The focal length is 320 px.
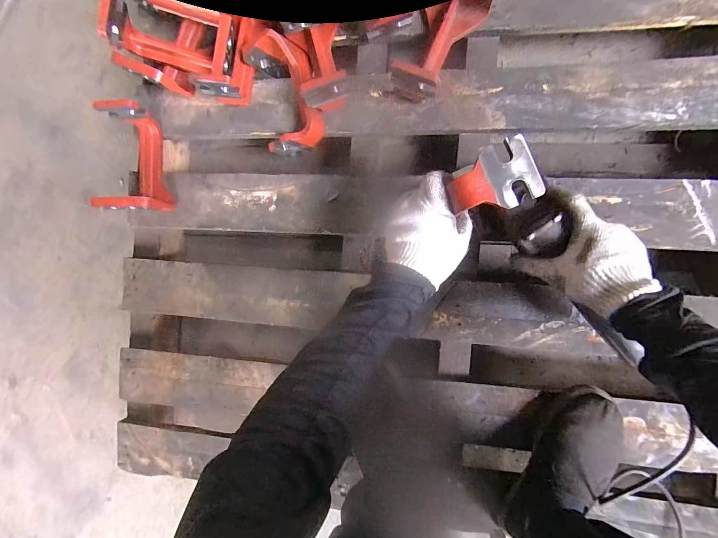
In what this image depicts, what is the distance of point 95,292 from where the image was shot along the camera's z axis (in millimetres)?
724

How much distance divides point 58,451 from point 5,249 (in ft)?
1.67

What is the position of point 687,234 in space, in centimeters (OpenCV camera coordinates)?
(46.6, -4.9, 45.1)

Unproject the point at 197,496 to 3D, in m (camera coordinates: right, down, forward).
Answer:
(-0.112, 0.158, 0.220)

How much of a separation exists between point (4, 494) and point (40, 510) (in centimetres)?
11.8

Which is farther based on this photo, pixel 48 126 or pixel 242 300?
pixel 48 126

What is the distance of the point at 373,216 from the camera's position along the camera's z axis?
0.54 m

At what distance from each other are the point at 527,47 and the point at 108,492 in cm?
130.4

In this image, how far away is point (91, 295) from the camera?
72.7 centimetres

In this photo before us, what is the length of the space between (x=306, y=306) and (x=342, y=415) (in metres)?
0.29

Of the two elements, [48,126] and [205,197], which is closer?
[205,197]

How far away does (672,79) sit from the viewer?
44.8 cm

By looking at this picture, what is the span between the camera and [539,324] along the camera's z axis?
0.48 metres

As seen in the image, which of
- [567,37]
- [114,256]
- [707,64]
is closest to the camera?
[707,64]

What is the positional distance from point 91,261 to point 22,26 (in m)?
0.57

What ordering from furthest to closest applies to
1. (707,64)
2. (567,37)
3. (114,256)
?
(114,256)
(567,37)
(707,64)

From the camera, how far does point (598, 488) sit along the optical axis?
0.43 metres

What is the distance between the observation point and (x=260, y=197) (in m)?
0.55

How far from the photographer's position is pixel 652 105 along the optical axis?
1.489 ft

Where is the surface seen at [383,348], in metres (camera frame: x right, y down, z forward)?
(0.024, 0.080, 0.316)

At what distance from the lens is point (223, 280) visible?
1.843 feet

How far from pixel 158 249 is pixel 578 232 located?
0.69m

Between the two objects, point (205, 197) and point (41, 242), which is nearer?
point (205, 197)
